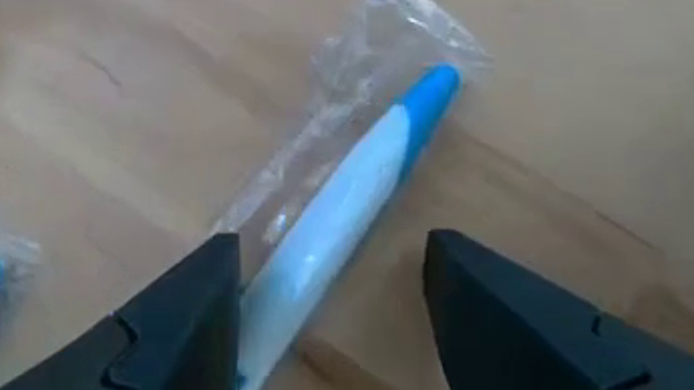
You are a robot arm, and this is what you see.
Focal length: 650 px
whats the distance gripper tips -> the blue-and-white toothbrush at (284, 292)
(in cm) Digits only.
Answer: 1.2
